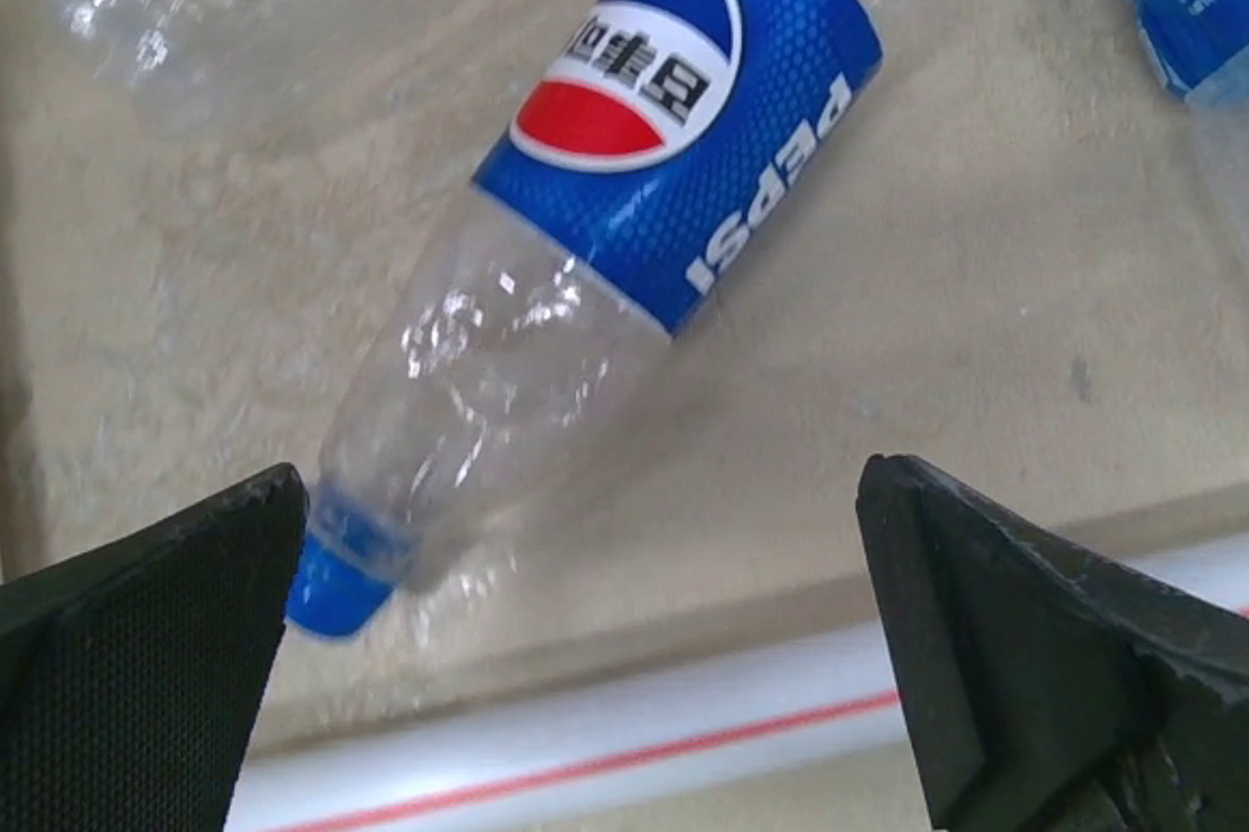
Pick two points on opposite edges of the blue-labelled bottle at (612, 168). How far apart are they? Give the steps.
Real size ≈ 5.4 cm
Endpoints: (523, 103), (735, 258)
Size in pixels = √((735 − 523)² + (258 − 103)²) = 263 px
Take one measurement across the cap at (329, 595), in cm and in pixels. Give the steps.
Real size ≈ 1.7 cm
Endpoints: (307, 630), (350, 563)
Size in pixels = √((350 − 307)² + (630 − 563)²) = 80 px
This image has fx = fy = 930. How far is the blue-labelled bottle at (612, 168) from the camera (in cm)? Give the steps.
Distance from the camera = focal length × real size / size in pixels = 930 × 5.4 / 263 = 19.1 cm
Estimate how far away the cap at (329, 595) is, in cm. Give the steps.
Distance from the camera = focal length × real size / size in pixels = 930 × 1.7 / 80 = 19.8 cm
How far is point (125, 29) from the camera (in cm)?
24.9
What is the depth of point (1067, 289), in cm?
22.4
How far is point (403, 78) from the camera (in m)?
0.25
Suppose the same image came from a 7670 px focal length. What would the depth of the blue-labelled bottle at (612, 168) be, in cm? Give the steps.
Distance from the camera = focal length × real size / size in pixels = 7670 × 5.4 / 263 = 157.5 cm
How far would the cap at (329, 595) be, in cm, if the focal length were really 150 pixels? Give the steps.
Distance from the camera = focal length × real size / size in pixels = 150 × 1.7 / 80 = 3.2 cm
